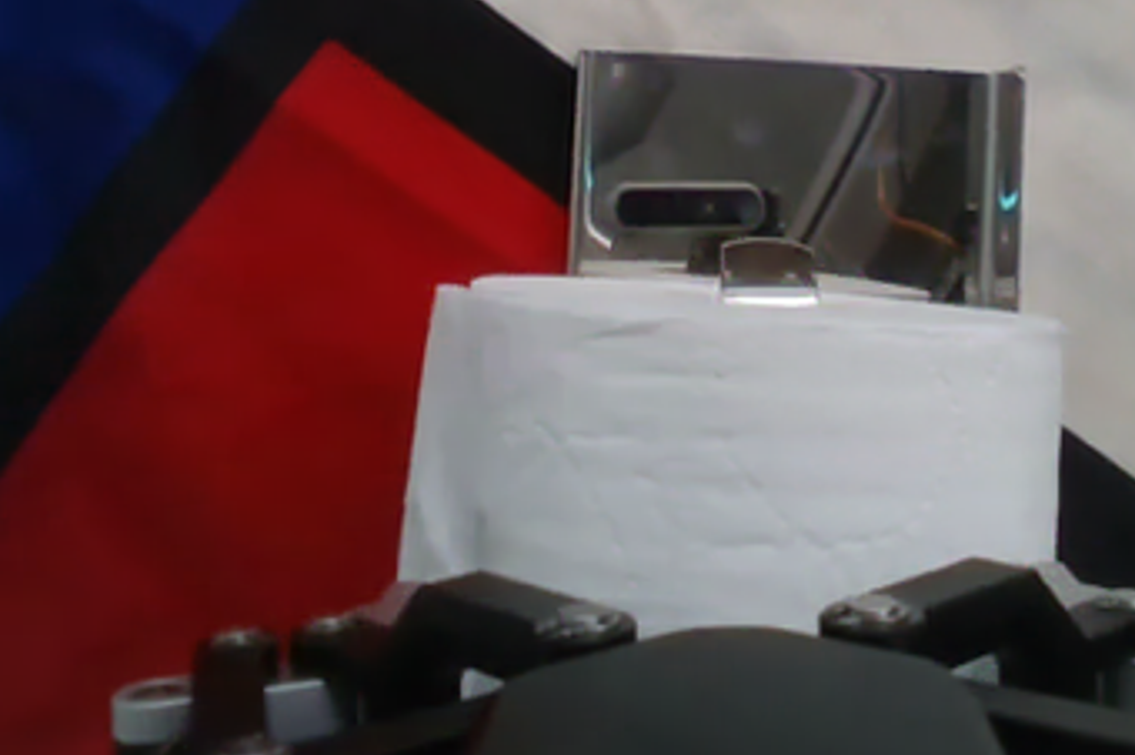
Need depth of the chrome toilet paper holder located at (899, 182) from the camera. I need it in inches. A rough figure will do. 11 inches
